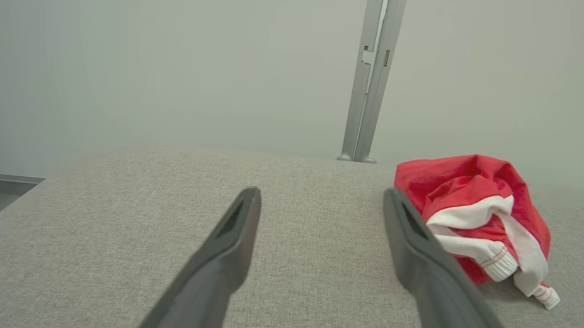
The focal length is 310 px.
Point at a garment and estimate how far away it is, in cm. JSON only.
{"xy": [477, 211], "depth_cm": 21.2}
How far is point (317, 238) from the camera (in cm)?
29.3
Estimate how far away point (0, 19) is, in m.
0.629
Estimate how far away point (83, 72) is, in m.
0.688
